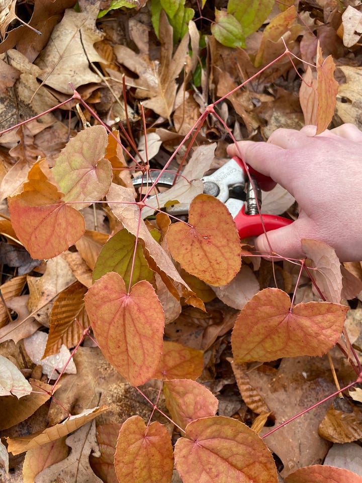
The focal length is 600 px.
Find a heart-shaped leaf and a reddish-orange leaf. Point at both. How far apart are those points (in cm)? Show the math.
Heart-shaped leaf: pixel (126, 326), depth ~ 44.6 cm
Reddish-orange leaf: pixel (284, 327), depth ~ 48.8 cm
Difference across the image ~ 12.5 cm
Depth difference = 48.8 - 44.6 = 4.2 cm
Distance = sqrt(difference across the image**2 + depth difference**2) = sqrt(12.5**2 + 4.2**2) = 13.2 cm
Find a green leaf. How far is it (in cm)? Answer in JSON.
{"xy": [122, 259], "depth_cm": 50.0}
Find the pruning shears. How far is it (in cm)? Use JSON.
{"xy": [233, 195], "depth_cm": 57.4}
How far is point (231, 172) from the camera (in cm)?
57.6
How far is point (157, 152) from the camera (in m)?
0.625
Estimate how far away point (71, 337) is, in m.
0.562
